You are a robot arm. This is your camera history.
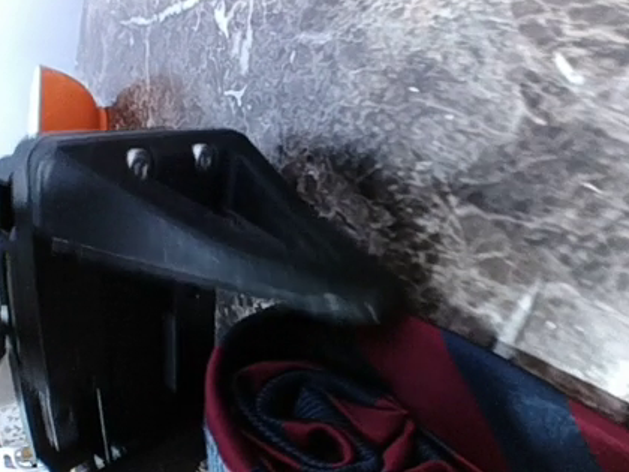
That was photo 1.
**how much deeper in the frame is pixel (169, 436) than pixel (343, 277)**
2.2 in

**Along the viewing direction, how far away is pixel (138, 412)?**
5.8 in

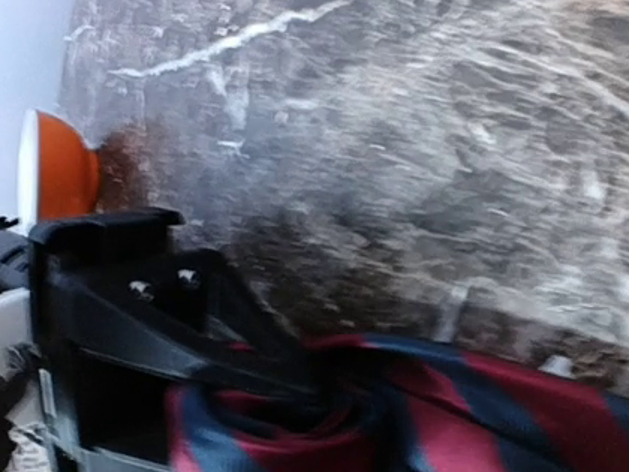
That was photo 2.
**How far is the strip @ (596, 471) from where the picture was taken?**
3.2 in

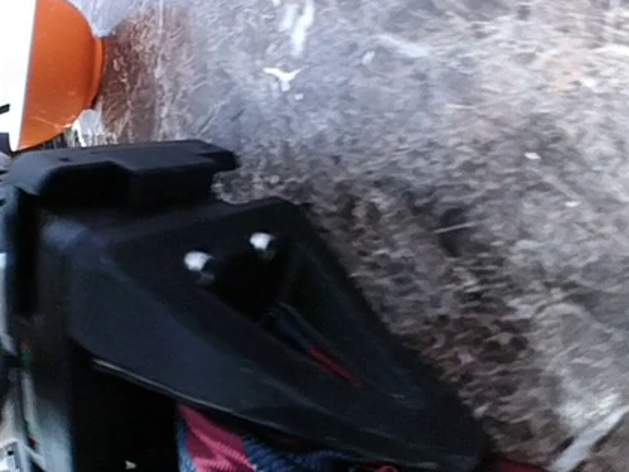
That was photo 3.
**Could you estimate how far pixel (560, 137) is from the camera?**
3.2 in

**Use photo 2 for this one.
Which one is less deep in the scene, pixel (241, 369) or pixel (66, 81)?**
Pixel (241, 369)

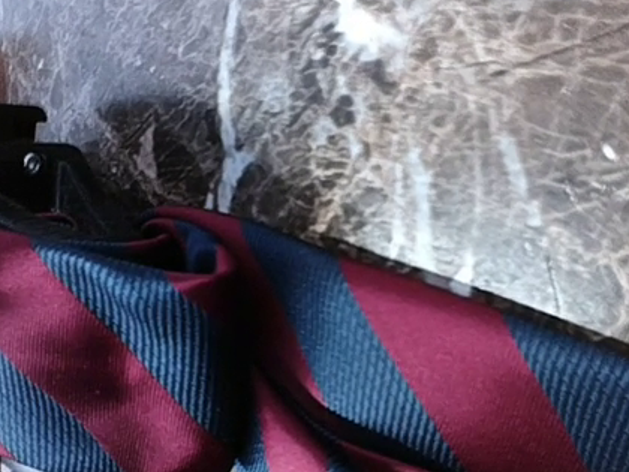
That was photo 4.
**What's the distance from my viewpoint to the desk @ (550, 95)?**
2.5 in

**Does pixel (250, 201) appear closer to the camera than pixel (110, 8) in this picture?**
Yep

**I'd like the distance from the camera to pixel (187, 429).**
3.7 in

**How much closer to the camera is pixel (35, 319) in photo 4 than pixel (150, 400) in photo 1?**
2.6 in

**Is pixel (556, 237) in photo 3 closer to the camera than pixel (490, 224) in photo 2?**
Yep

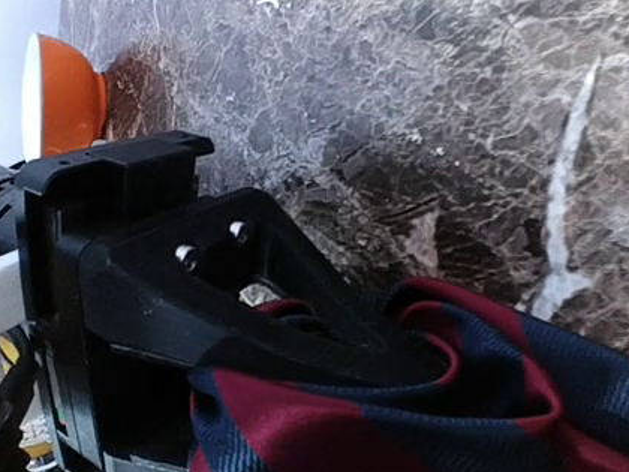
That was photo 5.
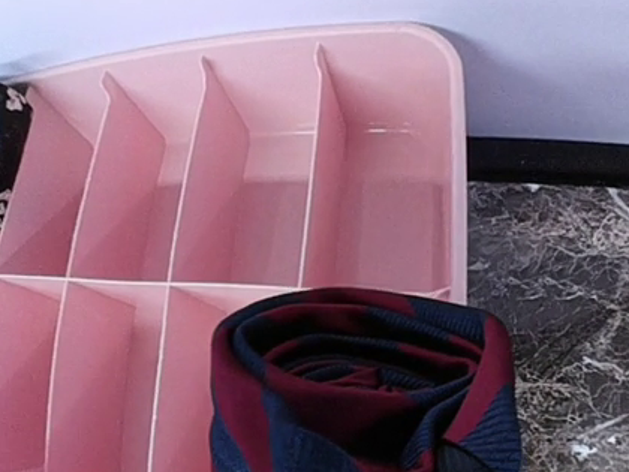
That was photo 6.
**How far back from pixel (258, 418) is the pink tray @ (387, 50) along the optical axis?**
5.2 in

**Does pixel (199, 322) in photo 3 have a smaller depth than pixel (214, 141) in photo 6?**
Yep

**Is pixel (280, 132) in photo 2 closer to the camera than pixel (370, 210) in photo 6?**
Yep

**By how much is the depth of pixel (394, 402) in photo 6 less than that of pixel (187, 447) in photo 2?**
1.1 in

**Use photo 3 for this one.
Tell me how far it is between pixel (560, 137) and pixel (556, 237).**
0.7 in

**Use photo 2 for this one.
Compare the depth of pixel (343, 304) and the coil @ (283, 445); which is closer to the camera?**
The coil @ (283, 445)

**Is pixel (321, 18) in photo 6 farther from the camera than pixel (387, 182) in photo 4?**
Yep

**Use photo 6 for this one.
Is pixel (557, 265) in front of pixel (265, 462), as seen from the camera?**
Nope

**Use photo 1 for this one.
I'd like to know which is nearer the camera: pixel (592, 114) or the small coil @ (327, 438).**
Pixel (592, 114)

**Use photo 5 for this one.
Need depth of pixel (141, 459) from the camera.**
4.6 in

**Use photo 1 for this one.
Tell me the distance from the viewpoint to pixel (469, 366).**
3.4 in

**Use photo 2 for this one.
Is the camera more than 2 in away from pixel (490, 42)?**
Yep

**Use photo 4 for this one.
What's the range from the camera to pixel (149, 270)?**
3.4 in

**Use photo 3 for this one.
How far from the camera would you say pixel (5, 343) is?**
4.0 in

